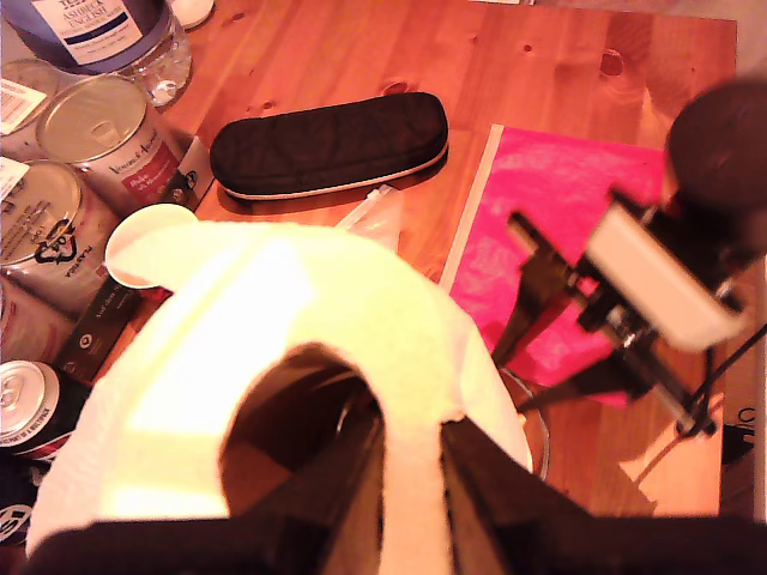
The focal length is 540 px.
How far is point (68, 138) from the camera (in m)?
0.465
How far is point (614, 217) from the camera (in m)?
0.243
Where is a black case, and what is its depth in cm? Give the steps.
Position in the image: (330, 144)
Opposite edges: (211, 168), (449, 129)
Size in pixels = √((449 − 211)² + (168 − 129)²) = 241 px
Physical size ≈ 23.4 cm
Depth = focal length × physical size ÷ size in pixels = 540 × 23.4 ÷ 241 = 52.4 cm
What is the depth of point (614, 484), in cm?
40.0
